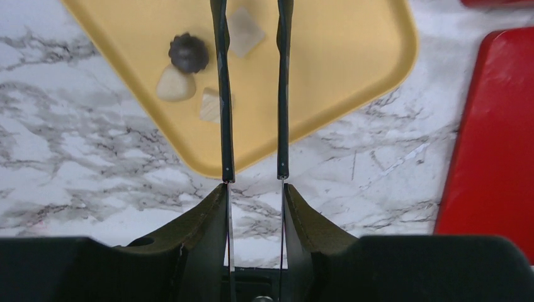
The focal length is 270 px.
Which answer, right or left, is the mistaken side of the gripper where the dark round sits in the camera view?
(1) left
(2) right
2
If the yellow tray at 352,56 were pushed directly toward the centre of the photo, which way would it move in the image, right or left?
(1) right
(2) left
2
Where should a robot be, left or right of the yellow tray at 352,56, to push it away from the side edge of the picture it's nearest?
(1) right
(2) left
1
